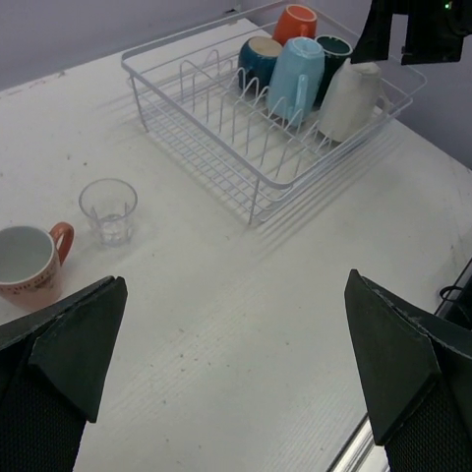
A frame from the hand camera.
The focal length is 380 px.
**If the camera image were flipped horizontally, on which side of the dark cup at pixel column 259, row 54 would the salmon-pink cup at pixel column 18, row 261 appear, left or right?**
right

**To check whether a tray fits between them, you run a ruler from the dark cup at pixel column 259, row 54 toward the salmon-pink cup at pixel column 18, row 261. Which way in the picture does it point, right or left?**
left

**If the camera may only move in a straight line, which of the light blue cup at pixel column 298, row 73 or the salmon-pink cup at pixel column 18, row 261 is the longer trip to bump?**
the light blue cup

